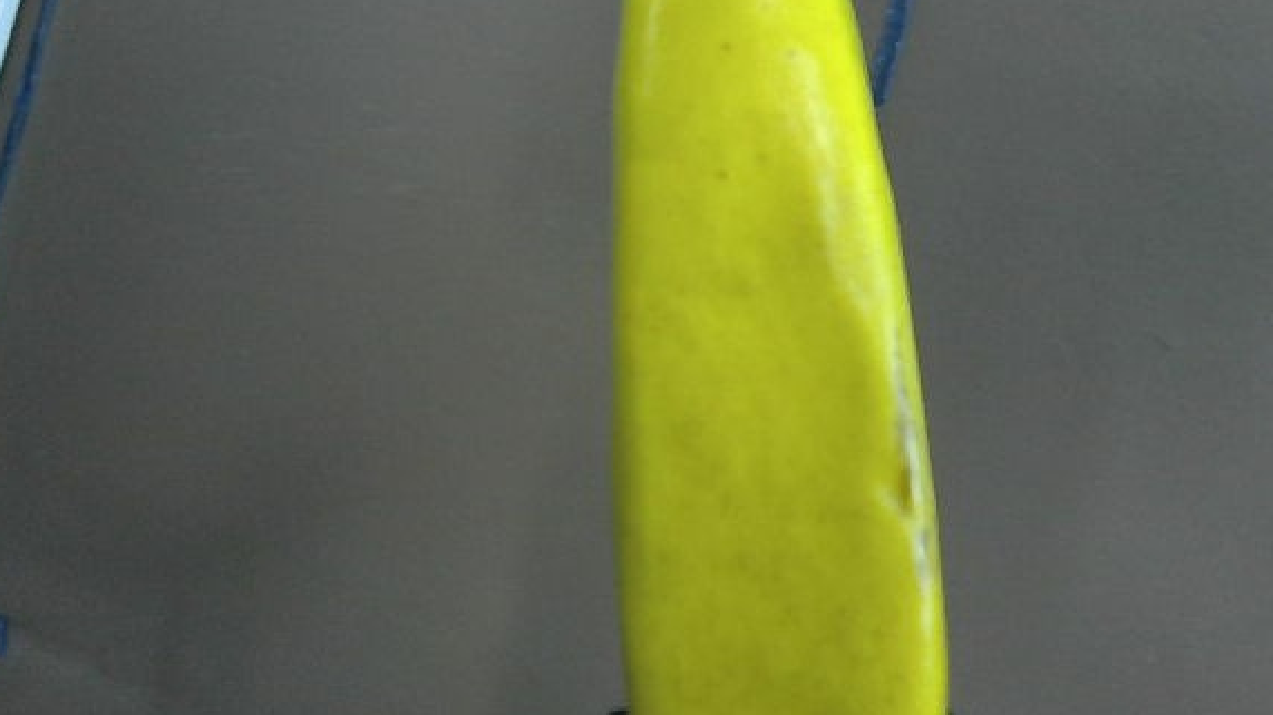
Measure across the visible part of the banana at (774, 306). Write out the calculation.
Actual span ≈ 3.3 cm
Endpoints: (617, 315), (906, 299)
Span in pixels = √((906 - 617)² + (315 - 299)²) = 289 px
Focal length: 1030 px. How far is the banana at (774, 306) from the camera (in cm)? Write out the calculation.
Distance = focal length × actual span / span in pixels = 1030 × 3.3 / 289 = 11.8 cm
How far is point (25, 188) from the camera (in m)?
0.486
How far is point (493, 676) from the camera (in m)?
0.385
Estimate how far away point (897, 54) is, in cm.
37.1
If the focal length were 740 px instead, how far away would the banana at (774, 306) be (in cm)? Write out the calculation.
Distance = focal length × actual span / span in pixels = 740 × 3.3 / 289 = 8.4 cm
